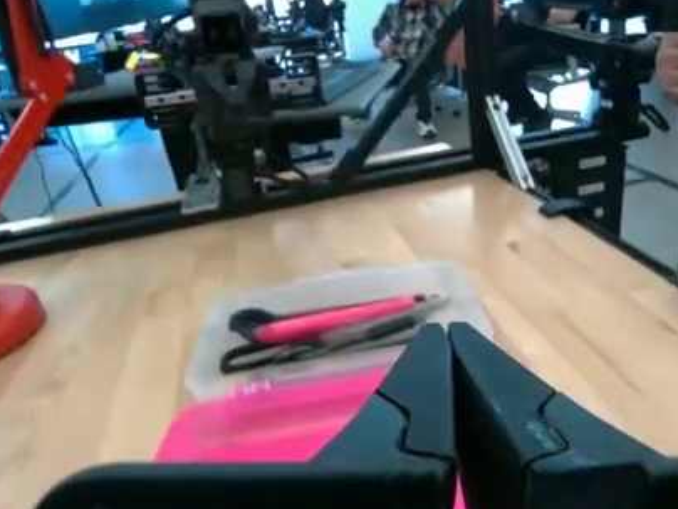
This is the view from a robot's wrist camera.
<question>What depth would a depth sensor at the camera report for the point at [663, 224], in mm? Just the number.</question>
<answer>2198</answer>
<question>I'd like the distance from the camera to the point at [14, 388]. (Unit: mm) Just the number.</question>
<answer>485</answer>
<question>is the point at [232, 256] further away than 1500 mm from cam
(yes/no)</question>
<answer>no</answer>
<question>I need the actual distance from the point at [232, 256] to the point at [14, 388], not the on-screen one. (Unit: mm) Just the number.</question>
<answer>258</answer>
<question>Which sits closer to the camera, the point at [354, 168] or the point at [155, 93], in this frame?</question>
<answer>point at [155, 93]</answer>
